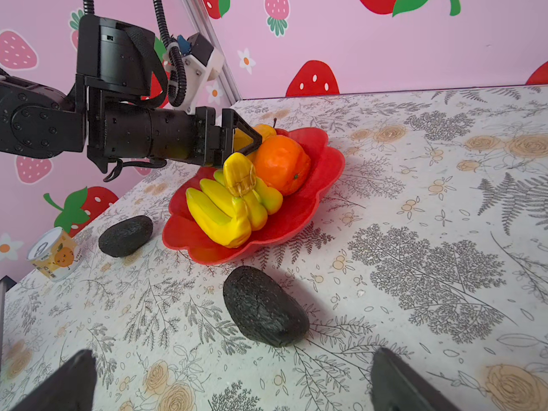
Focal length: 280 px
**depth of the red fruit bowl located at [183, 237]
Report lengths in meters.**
0.373

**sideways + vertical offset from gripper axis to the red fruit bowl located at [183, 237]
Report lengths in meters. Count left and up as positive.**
0.062, -0.116

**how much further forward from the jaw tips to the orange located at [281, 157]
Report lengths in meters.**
0.269

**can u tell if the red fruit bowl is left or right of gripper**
left

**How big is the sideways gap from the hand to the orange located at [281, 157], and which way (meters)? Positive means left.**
-0.062

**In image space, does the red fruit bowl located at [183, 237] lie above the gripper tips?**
yes

